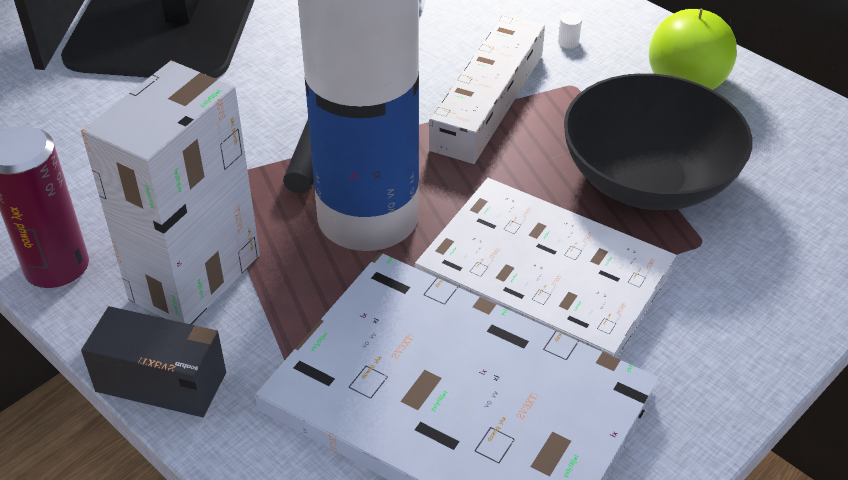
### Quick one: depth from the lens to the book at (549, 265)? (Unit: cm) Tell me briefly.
90 cm.

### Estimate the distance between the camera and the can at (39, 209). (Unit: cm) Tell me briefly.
About 84 cm from the camera.

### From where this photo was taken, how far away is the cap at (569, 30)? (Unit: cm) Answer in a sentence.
That's 112 cm.

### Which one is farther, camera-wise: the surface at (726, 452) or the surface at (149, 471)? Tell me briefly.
the surface at (149, 471)

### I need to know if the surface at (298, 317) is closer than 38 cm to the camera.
no

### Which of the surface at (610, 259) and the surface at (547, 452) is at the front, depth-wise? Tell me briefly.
the surface at (547, 452)

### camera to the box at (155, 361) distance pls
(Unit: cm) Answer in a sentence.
I'd estimate 79 cm.

